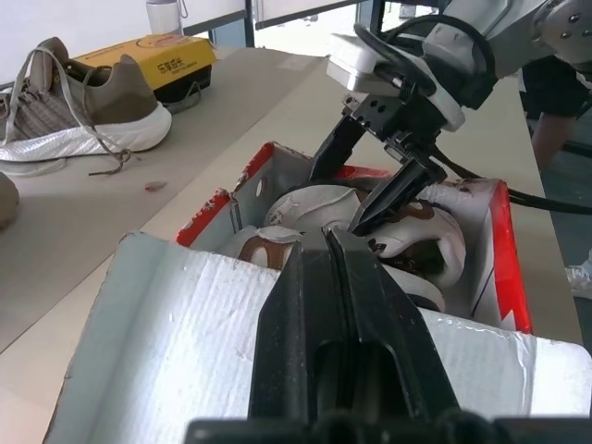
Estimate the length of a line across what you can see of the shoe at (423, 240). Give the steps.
Physical size ≈ 5.8 cm
Edge pixels: (385, 223), (465, 259)
Size in the image = √((465 - 385)² + (259 - 223)²) = 88 px
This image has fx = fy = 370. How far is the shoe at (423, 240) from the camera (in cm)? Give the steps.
Distance = focal length · physical size / size in the image = 370 · 5.8 / 88 = 24.4 cm
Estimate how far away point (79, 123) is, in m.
0.389
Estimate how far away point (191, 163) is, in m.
0.417
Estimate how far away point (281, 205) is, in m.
0.278
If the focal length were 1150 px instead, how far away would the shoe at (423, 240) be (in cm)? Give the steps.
Distance = focal length · physical size / size in the image = 1150 · 5.8 / 88 = 75.8 cm
